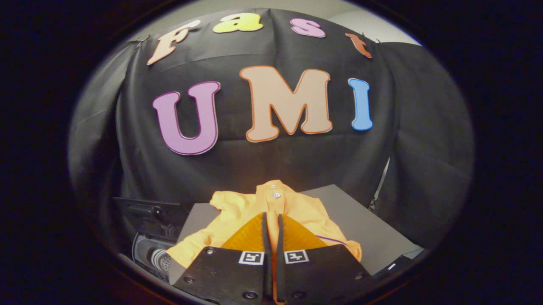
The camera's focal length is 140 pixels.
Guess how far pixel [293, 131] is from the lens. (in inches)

roughly 19.4 in

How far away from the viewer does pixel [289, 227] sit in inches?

roughly 4.3 in

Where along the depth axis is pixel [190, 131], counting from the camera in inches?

roughly 17.3 in

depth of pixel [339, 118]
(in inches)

roughly 19.8 in

